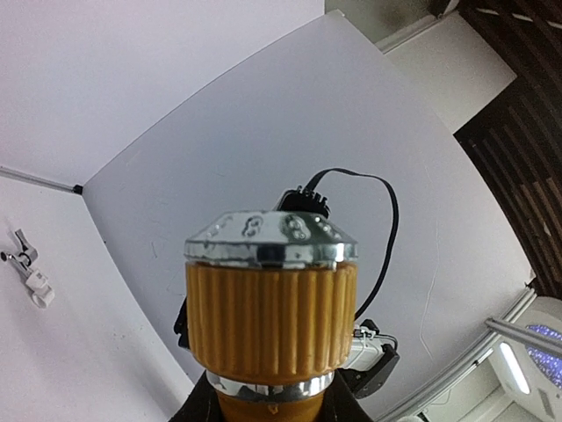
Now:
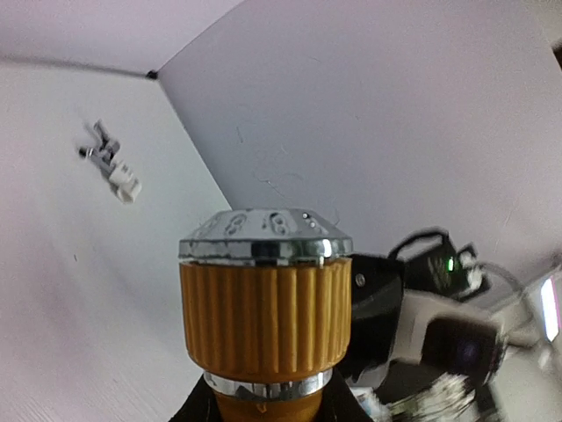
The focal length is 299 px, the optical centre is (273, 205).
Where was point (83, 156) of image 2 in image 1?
[4, 258]
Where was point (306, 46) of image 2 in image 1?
[212, 163]
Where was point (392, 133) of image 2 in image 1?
hidden
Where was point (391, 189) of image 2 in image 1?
hidden
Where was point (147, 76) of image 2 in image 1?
[73, 190]
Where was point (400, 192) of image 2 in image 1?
hidden
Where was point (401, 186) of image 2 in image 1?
hidden
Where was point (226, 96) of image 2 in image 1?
[140, 212]
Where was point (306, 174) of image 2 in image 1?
hidden
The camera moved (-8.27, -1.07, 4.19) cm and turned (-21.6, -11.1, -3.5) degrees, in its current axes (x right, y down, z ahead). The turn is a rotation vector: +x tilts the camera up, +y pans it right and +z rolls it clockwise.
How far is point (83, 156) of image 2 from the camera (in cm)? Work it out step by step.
Match in image 1: (4, 258)
Lens distortion: too large to triangulate
Estimated depth ~ 41.4 cm
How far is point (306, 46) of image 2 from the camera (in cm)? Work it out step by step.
Match in image 1: (212, 163)
Lens distortion: too large to triangulate
Estimated depth ~ 64.7 cm
